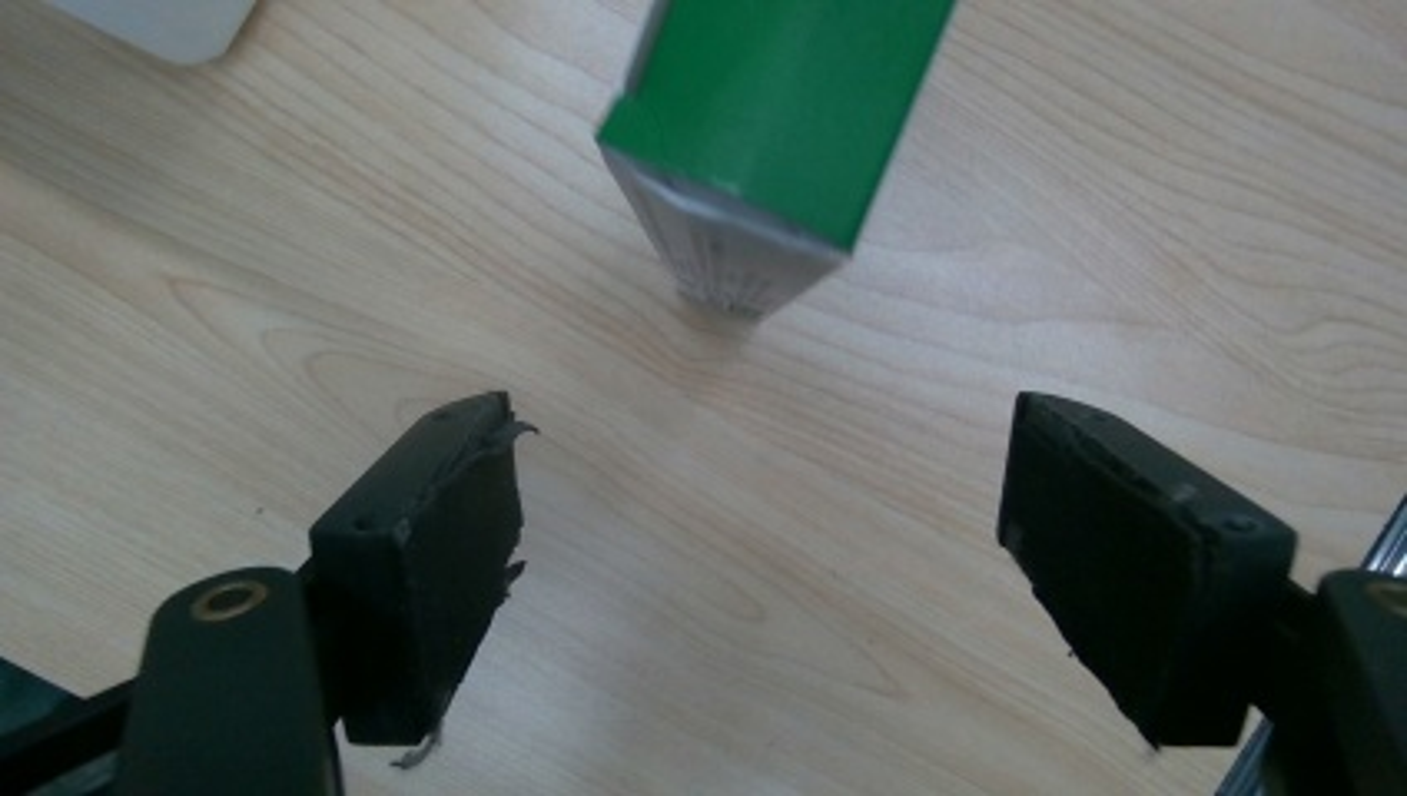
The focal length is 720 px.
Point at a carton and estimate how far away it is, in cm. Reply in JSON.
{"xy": [781, 114], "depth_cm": 6.6}
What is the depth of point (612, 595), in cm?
21.5
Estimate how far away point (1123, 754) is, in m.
0.219
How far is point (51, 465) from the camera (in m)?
0.212
